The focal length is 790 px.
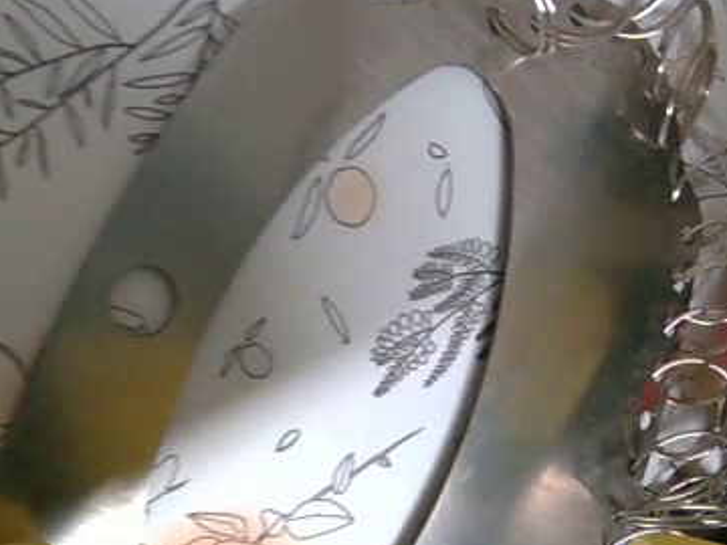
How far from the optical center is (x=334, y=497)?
122 millimetres

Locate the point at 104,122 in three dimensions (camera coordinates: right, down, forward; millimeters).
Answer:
(-32, -19, 96)

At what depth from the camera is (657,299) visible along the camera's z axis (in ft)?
0.54

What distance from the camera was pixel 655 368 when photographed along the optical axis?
0.17 m

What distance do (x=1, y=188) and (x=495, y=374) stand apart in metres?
0.09

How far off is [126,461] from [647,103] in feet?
0.40

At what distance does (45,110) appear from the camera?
0.09m

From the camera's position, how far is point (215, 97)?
10.5cm

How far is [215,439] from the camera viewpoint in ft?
0.36

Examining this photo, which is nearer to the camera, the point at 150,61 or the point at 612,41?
the point at 150,61

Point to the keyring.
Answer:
(663,426)

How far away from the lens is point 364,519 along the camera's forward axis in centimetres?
12.5

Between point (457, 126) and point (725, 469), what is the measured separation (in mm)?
106

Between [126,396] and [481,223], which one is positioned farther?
[481,223]

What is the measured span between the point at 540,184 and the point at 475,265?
0.069 ft

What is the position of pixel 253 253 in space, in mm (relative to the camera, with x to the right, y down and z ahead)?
(-16, -3, 110)

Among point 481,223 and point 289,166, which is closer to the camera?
point 289,166

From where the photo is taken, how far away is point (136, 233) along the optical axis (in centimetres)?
10.0
